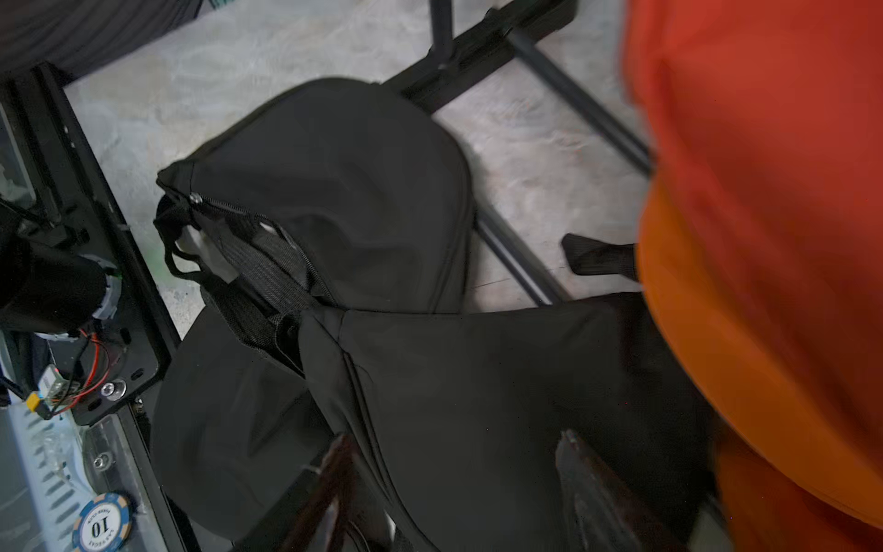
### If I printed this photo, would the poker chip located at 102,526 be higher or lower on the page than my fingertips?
lower

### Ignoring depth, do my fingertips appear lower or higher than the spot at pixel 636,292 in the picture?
lower

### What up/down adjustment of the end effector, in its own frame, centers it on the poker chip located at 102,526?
16.4 centimetres down

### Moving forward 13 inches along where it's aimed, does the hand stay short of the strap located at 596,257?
no

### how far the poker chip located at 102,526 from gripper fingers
30.6 centimetres

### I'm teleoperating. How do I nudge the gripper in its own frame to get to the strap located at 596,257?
12.7 centimetres right, then 2.3 centimetres down, then 18.7 centimetres forward

